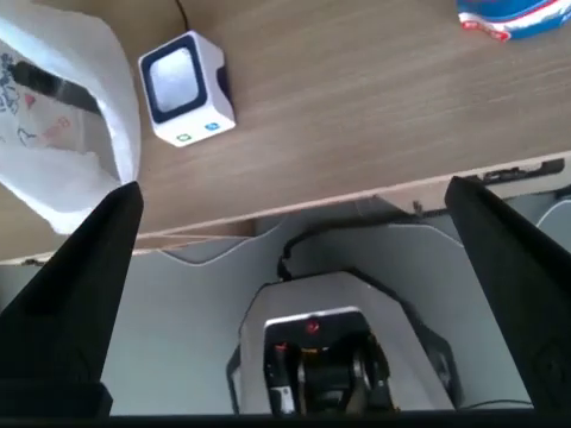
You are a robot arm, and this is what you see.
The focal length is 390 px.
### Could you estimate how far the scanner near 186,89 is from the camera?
Roughly 46.7 centimetres.

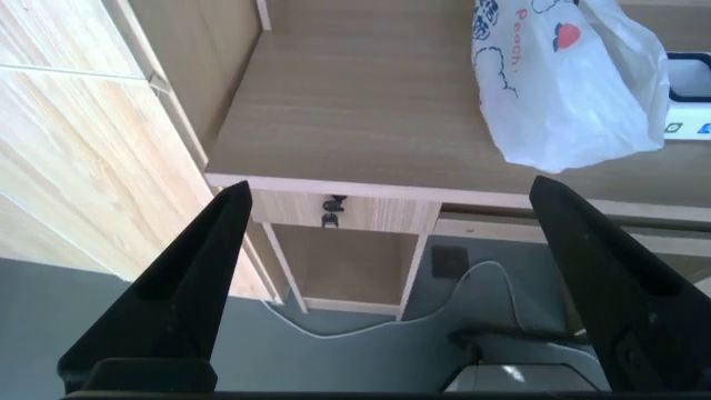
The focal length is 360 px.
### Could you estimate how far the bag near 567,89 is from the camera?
Roughly 38.0 centimetres.

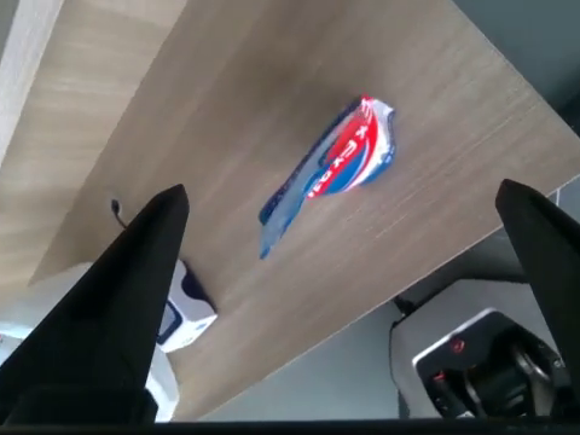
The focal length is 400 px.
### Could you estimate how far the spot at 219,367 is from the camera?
Roughly 61.4 centimetres.

